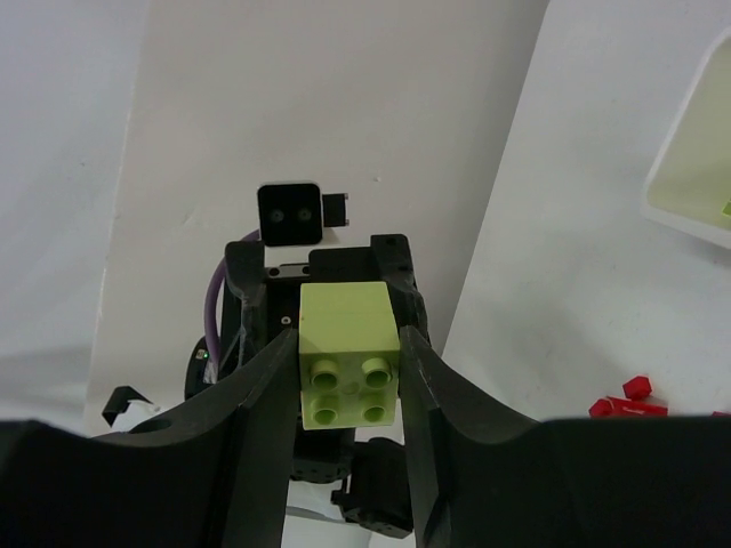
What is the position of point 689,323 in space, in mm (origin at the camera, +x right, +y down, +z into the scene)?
(196, 28, 272)

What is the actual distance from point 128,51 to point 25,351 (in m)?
0.53

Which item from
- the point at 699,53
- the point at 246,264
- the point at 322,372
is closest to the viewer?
the point at 322,372

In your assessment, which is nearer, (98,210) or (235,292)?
(235,292)

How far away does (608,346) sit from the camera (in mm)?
339

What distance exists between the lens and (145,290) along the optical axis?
717 mm

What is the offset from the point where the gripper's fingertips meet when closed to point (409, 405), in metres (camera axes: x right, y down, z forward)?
(0.016, 0.013, -0.038)

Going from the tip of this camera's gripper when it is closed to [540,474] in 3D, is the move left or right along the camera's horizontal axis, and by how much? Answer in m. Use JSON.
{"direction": "right", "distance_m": 0.019}

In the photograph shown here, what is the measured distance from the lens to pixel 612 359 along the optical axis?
0.33 metres

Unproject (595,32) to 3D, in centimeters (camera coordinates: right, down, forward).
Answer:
(23.9, -25.6, 46.7)

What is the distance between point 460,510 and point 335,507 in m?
0.44

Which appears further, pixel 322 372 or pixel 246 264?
pixel 246 264

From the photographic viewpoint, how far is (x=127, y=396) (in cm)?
45.4

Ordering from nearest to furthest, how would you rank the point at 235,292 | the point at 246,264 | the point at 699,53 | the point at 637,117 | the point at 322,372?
the point at 322,372
the point at 235,292
the point at 246,264
the point at 699,53
the point at 637,117

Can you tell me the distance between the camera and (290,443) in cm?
11.7

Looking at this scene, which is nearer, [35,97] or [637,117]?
[637,117]

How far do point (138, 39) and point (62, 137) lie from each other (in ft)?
0.65

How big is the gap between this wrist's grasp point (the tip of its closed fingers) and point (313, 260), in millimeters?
133

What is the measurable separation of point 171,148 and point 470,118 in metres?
0.46

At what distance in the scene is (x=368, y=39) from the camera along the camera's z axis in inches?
26.30

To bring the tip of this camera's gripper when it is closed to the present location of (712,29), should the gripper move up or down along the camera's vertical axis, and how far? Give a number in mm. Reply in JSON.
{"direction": "up", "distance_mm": 190}

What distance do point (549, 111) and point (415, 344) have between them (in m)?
0.51

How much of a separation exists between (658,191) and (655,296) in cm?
9.3

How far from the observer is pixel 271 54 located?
659mm

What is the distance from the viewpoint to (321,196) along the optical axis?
303 mm

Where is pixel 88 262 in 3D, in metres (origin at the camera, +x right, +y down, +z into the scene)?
(-0.469, -0.026, 0.751)

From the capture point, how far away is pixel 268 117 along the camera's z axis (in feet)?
2.22
